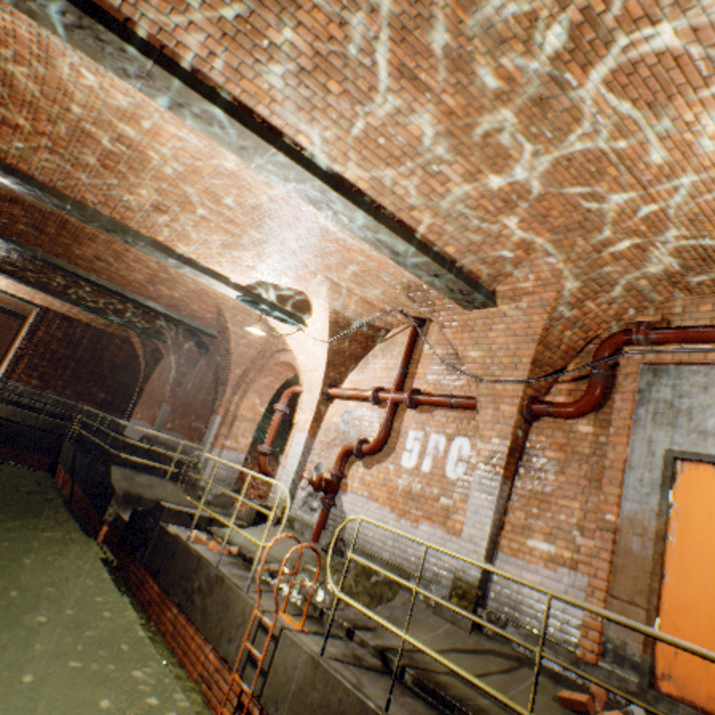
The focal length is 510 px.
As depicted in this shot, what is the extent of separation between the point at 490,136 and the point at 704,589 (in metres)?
4.60

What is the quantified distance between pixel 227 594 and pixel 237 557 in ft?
5.59

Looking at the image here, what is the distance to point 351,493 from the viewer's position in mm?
9363

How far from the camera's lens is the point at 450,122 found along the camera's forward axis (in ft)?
14.2

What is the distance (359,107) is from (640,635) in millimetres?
5635

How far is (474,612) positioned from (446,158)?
17.5ft

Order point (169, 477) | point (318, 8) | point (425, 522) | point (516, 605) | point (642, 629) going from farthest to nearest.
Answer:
point (169, 477) > point (425, 522) > point (516, 605) > point (318, 8) > point (642, 629)

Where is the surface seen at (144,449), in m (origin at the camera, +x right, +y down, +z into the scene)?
(-7.43, 3.11, 18.57)

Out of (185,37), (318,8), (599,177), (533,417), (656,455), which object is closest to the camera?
(318,8)

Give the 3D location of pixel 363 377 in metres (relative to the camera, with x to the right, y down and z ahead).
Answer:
(0.13, 0.36, 10.48)

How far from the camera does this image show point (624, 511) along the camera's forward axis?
558 centimetres

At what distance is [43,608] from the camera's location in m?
12.9

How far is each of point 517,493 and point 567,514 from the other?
2.41ft

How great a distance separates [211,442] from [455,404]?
29.4ft

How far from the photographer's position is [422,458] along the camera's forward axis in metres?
8.33

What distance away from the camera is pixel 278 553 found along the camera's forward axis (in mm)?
9004

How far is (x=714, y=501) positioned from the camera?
16.4 ft

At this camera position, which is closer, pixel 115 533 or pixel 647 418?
pixel 647 418

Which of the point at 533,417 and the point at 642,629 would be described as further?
the point at 533,417

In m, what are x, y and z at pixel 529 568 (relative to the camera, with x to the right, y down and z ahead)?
(2.06, 2.49, 6.29)

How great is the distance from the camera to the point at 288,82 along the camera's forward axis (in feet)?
14.0

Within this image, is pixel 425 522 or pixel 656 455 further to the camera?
pixel 425 522

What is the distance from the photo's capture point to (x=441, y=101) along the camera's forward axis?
4139 millimetres
